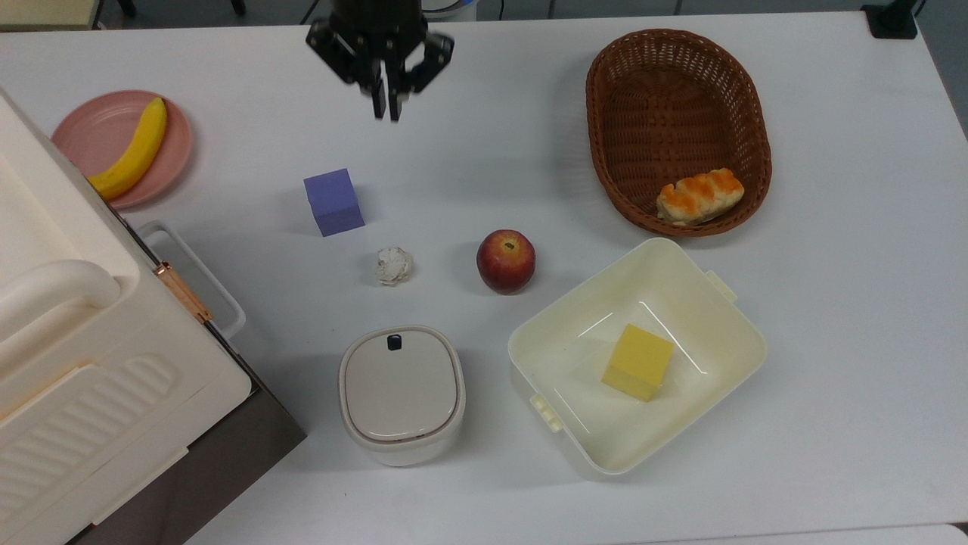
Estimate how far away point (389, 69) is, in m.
0.596
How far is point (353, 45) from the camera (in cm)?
57.4
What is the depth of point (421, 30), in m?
0.565
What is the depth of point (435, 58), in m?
0.583
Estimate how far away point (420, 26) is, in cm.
56.2
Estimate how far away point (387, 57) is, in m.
0.584
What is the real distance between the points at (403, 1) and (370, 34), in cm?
5.9
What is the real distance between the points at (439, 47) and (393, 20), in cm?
5.9
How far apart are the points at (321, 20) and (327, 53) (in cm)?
2.7
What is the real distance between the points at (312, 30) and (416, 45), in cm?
9.2
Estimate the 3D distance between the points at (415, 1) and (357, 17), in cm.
4.8
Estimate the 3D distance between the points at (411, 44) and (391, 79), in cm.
4.7
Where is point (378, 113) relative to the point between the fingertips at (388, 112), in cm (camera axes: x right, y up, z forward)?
-0.8, -0.3, -1.0
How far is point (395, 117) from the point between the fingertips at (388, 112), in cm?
1.6
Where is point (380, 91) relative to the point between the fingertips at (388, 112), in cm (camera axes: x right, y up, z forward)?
-0.5, 1.5, -2.2
